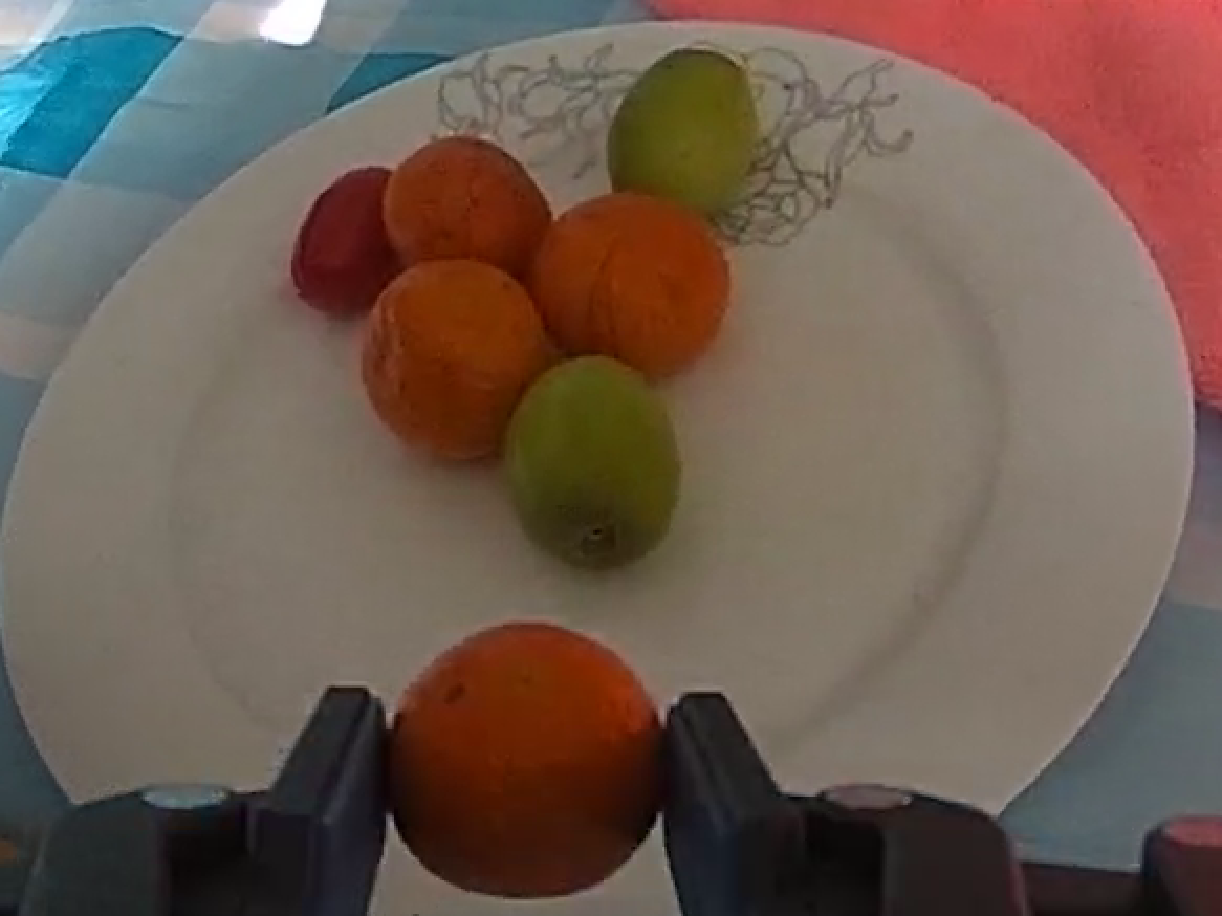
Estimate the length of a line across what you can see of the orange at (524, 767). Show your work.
True size: about 2.5 cm
Endpoints: (524, 623), (524, 898)
Apparent size = 898 - 623 = 275 px
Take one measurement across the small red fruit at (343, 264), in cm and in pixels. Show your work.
True size: about 2.7 cm
Endpoints: (336, 181), (349, 317)
Apparent size = sqrt((349 - 336)^2 + (317 - 181)^2) = 137 px
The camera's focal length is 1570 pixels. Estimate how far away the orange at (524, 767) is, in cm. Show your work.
Depth = focal length * true size / apparent size = 1570 * 2.5 / 275 = 14.3 cm
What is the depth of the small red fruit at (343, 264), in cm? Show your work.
Depth = focal length * true size / apparent size = 1570 * 2.7 / 137 = 30.9 cm
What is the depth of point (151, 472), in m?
0.28
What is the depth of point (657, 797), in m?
0.14
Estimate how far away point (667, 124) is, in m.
0.28
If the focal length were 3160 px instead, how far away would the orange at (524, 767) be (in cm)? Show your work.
Depth = focal length * true size / apparent size = 3160 * 2.5 / 275 = 28.7 cm
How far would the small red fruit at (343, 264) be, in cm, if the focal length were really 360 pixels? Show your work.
Depth = focal length * true size / apparent size = 360 * 2.7 / 137 = 7.1 cm
